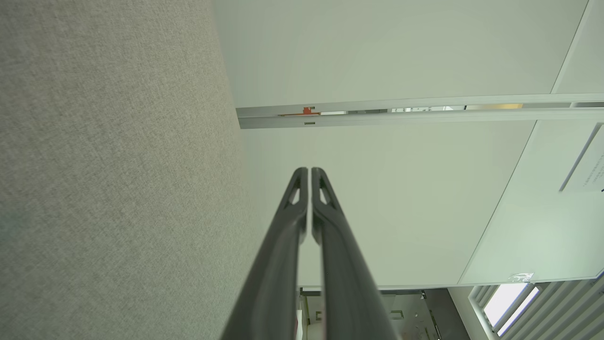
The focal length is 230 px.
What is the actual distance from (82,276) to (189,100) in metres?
0.184

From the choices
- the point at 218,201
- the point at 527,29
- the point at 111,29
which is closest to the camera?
the point at 111,29

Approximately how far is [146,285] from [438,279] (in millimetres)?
1397

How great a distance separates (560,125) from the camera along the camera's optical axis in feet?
2.409

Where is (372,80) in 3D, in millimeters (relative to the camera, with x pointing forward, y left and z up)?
(673, -201, 236)

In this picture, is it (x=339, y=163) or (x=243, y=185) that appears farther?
(x=339, y=163)

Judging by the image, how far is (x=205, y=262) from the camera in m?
0.274

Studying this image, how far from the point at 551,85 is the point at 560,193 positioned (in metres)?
0.521

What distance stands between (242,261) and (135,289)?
0.238m

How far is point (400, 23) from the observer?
59.3 cm

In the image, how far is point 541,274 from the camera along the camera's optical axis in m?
1.138

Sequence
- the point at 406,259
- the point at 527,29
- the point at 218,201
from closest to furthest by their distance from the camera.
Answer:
the point at 218,201
the point at 527,29
the point at 406,259

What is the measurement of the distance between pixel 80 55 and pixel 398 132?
0.771 m

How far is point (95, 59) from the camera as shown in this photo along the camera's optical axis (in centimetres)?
14.6

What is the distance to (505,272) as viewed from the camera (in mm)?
1146

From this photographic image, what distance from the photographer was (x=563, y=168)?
0.820 m

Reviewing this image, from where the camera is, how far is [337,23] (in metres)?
0.603

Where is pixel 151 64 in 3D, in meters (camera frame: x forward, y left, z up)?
(0.198, 0.134, 0.085)

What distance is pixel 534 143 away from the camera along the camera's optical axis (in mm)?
770

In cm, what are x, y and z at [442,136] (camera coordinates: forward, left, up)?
(75.8, -45.8, 8.1)

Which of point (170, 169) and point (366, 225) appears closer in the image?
point (170, 169)

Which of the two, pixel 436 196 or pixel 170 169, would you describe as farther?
pixel 436 196

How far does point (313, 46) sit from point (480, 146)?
0.647 metres
